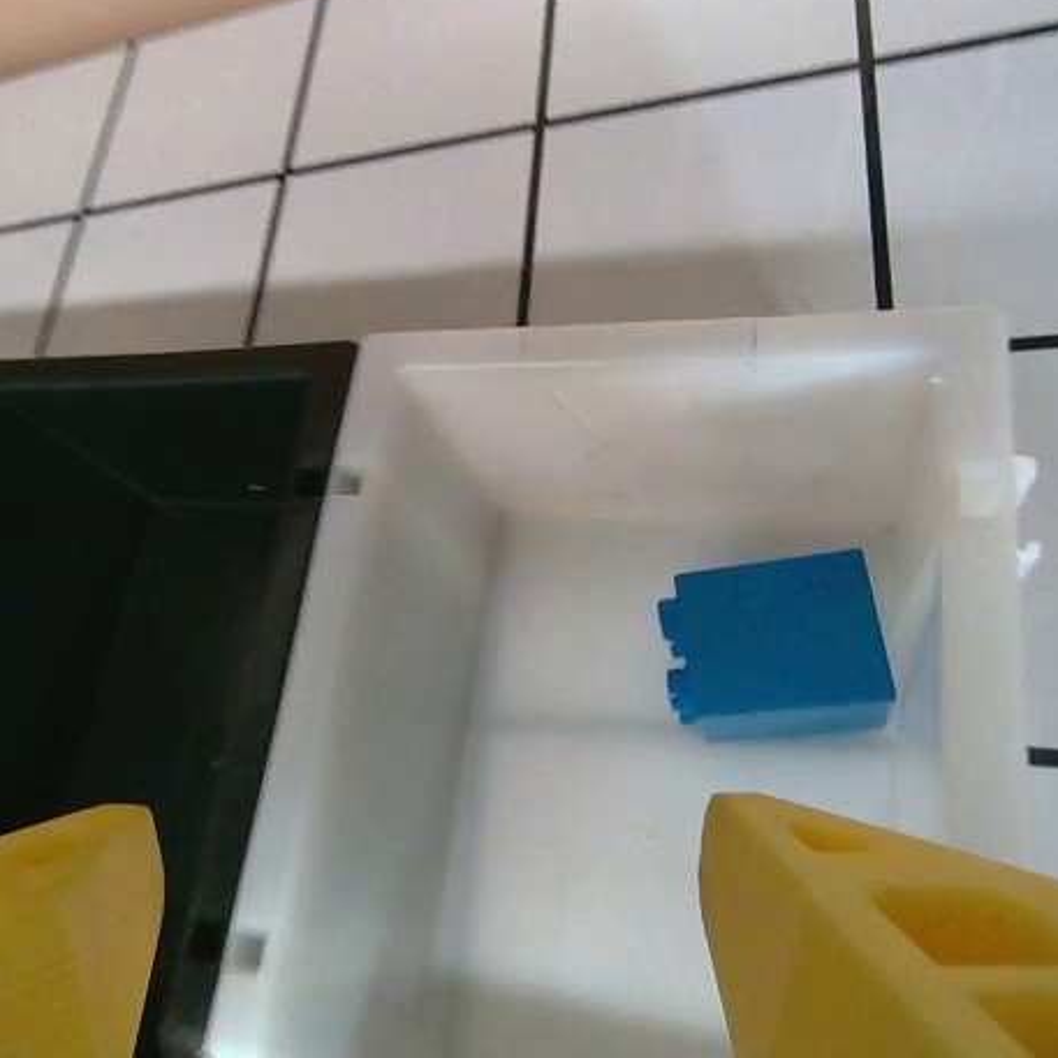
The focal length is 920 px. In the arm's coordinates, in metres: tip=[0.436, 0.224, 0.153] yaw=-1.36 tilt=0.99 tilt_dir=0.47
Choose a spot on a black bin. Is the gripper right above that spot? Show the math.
Black bin: pixel (61, 598)
Where the gripper would land: (647, 918)
Gap right in the picture ~ -0.154 m
Gap up in the picture ~ 0.090 m
Picture right, in the arm's axes = (cos(yaw), sin(yaw)) = (cos(-1.36), sin(-1.36)) = (0.209, -0.978)
Picture up, in the arm's axes = (-sin(yaw), cos(yaw)) = (0.978, 0.209)
Move = gap right * picture right + gap up * picture up = -0.154 * (0.209, -0.978) + 0.090 * (0.978, 0.209) = (0.056, 0.169) m
New position = tip + move = (0.436, 0.224) + (0.056, 0.169) = (0.492, 0.393) m
Length of the move = sqrt(0.056**2 + 0.169**2) = 0.178 m
Lined up (within 0.02 m)? 0.178 >= 0.02, so no
